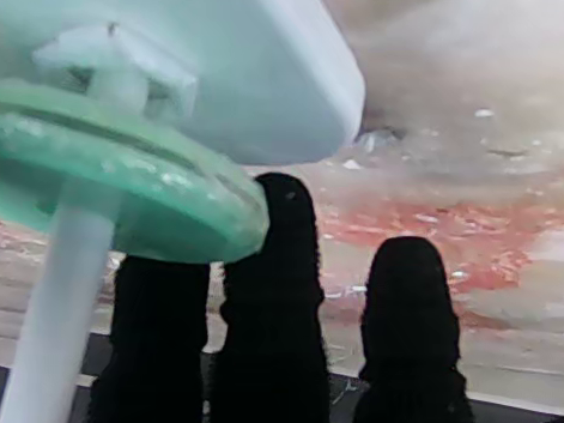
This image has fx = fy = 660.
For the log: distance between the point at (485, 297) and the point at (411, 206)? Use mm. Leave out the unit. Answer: 112
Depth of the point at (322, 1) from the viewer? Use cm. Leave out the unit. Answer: 11
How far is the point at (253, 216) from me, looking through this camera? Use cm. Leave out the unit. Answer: 10
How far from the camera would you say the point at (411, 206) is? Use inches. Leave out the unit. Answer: 7
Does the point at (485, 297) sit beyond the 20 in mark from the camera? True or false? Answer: false
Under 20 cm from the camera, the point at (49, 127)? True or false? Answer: true
